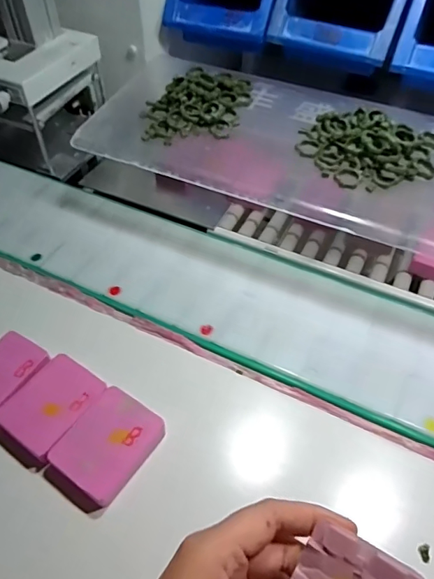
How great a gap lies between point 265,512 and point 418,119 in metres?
0.374

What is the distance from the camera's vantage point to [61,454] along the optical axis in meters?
0.328

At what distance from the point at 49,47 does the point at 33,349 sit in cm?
34.8

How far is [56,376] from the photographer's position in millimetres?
369

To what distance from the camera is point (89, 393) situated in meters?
0.358

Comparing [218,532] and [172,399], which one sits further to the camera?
[172,399]

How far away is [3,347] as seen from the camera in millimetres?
379

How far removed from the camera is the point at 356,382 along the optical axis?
0.375m

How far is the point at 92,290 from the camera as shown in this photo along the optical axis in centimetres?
43.7

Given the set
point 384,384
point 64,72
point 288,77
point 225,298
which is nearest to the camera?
point 384,384

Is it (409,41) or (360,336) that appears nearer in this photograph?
(360,336)

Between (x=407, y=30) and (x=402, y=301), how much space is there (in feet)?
0.820

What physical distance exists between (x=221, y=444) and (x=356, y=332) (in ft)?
1.578

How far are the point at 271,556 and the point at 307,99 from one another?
1.332ft

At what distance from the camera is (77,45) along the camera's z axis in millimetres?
529

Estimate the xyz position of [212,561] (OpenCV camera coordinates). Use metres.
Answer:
(-0.002, 0.129, 0.221)

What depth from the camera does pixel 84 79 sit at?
0.558 meters

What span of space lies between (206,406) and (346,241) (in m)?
0.426

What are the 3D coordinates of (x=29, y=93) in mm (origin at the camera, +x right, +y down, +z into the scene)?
(-192, -200, 480)

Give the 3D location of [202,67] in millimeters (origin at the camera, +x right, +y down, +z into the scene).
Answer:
(-16, -233, 495)

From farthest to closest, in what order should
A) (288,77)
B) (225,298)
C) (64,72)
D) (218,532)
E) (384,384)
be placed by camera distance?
(288,77), (64,72), (225,298), (384,384), (218,532)

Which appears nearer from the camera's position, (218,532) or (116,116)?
(218,532)

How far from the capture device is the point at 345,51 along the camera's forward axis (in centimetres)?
45.7
